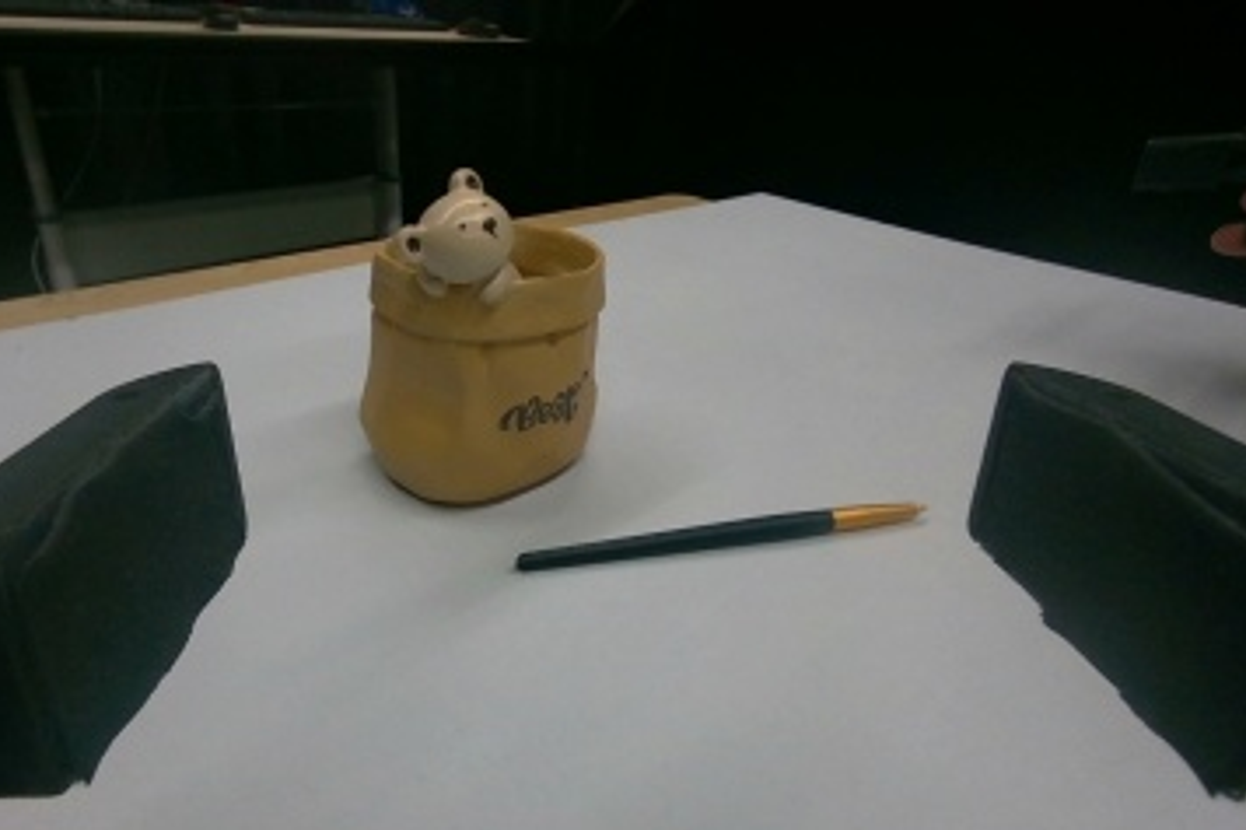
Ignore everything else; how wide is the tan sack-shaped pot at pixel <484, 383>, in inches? 2.9in
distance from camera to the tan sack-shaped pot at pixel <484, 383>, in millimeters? 237mm
